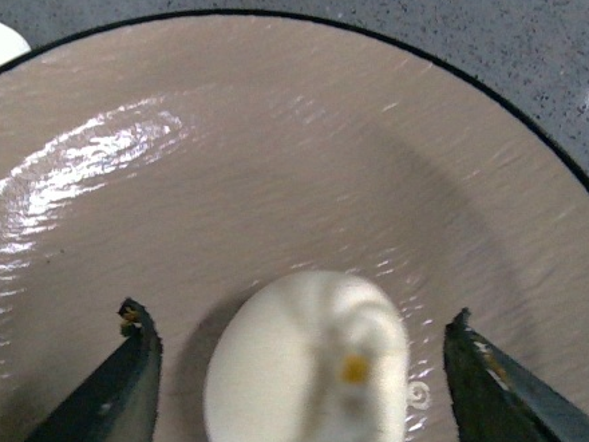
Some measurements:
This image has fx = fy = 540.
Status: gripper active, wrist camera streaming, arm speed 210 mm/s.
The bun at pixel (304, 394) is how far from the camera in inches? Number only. 4.5
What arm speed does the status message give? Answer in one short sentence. The arm speed is 210 mm/s.
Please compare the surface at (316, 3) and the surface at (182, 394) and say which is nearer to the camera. surface at (182, 394)
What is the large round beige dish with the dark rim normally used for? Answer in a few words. Holding or serving food
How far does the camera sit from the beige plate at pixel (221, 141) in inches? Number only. 7.2
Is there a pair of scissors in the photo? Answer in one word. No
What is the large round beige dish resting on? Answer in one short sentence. The beige dish is resting on a speckled grey surface.
